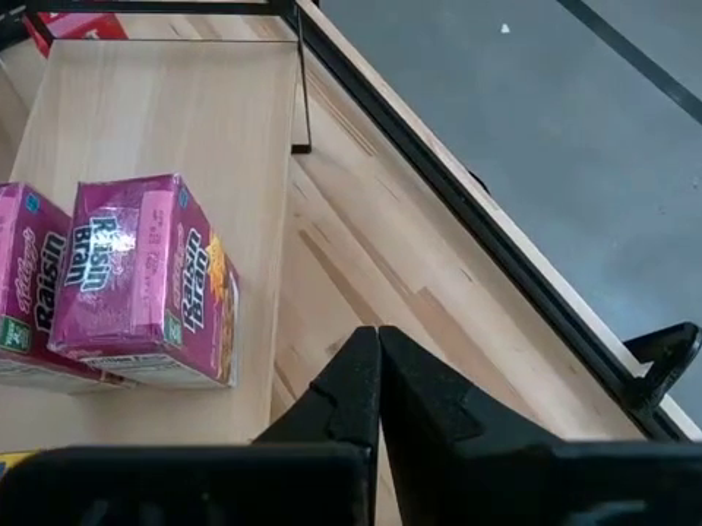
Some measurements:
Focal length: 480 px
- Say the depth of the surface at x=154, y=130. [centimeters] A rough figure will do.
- 34 cm
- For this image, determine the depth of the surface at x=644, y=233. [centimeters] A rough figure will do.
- 143 cm
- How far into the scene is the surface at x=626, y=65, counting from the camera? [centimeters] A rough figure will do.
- 168 cm
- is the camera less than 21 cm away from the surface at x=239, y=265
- no
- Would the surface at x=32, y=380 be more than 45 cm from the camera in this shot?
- no
